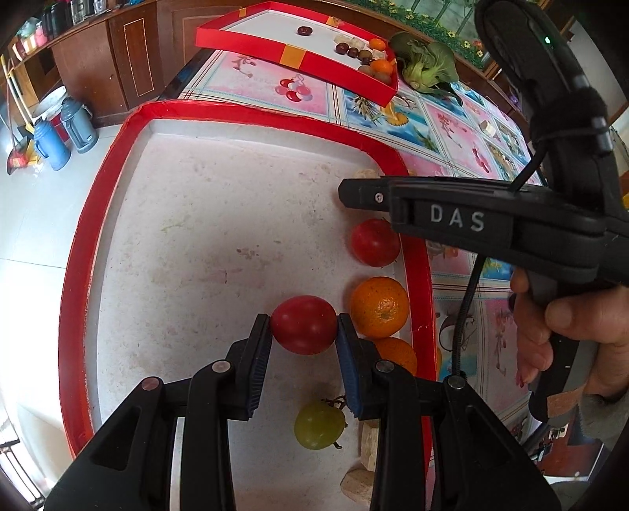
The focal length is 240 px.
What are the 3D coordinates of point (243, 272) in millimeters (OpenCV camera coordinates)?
(-33, 8, 132)

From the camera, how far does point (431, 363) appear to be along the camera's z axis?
124 millimetres

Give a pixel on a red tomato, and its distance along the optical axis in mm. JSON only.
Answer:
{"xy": [304, 323], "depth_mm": 104}

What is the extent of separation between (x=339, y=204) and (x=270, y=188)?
0.050 metres

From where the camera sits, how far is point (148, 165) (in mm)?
133

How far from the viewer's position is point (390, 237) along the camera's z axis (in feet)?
0.456

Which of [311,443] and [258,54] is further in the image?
[258,54]

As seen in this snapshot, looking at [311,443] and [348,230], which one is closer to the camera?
[311,443]

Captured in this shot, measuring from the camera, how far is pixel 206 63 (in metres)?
0.189

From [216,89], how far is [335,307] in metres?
0.217

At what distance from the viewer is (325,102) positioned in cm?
21.6

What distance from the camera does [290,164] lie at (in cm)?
16.6

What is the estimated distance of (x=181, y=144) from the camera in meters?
0.144

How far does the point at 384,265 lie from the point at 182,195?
13.5cm

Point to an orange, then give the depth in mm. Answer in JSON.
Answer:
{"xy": [379, 301], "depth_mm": 122}

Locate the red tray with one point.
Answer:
[79, 252]

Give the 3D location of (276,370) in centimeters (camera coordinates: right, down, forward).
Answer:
(-1.4, 6.1, 12.0)

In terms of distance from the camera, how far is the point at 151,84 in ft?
2.861

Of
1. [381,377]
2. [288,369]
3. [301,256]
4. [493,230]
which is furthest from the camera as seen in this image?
[301,256]

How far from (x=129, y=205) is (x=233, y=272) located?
82mm
